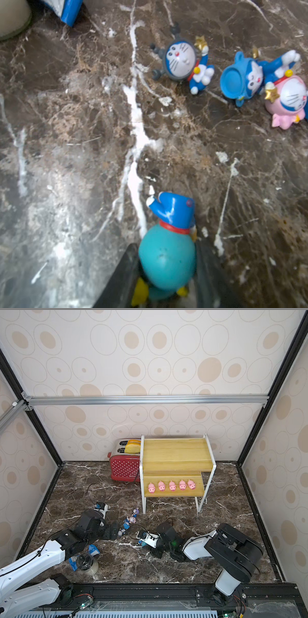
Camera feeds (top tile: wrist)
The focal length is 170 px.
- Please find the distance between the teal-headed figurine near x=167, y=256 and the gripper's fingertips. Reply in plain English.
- 0.7 inches from the fingertips.
